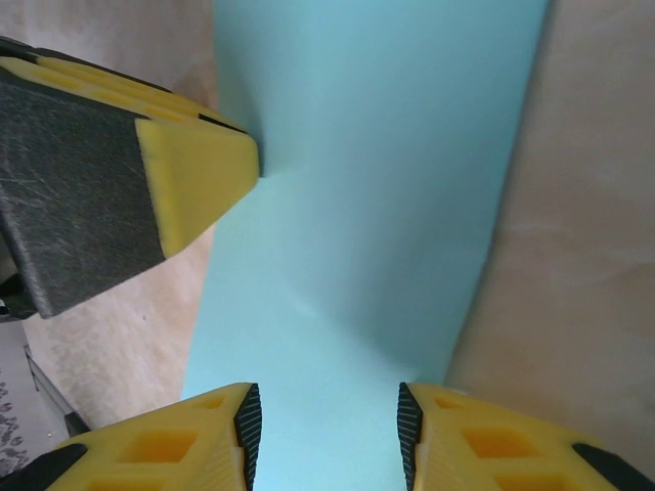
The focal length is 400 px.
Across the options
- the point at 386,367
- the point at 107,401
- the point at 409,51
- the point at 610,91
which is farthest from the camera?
the point at 107,401

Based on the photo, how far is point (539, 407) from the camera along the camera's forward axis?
0.085 metres

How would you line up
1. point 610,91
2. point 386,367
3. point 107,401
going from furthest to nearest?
point 107,401, point 386,367, point 610,91

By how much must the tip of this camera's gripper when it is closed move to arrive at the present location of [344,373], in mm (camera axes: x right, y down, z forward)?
(5, 3, 32)

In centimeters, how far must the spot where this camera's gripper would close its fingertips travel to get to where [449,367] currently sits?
3.1

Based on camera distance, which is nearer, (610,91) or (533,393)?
(610,91)

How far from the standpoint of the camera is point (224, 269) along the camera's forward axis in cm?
15.8

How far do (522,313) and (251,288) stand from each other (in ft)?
0.310

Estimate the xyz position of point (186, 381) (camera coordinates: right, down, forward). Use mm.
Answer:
(-74, 69, 211)

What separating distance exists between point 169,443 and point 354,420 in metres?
0.070

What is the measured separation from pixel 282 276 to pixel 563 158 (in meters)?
0.088

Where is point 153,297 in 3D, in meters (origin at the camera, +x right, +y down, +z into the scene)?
(-0.093, 0.025, 0.214)

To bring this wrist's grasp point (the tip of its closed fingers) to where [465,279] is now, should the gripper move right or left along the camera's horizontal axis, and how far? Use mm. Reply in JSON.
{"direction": "right", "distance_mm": 30}

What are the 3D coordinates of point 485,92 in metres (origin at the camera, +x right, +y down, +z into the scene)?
(0.031, -0.030, 0.077)

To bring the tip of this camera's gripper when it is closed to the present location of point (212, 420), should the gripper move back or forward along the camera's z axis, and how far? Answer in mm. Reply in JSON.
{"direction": "back", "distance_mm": 22}

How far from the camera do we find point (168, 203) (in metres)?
0.099

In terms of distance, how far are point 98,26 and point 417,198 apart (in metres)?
0.175

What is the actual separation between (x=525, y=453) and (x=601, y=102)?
0.193ft

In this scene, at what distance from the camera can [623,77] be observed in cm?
6.3

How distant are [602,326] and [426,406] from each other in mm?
36

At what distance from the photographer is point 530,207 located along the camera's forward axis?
7.7 centimetres

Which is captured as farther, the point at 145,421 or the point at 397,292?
the point at 397,292

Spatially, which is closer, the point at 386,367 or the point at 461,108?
the point at 461,108

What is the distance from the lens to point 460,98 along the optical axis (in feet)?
0.265

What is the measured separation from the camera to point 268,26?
0.363ft

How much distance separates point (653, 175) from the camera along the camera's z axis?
6.3cm

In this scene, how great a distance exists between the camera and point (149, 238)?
10.1cm
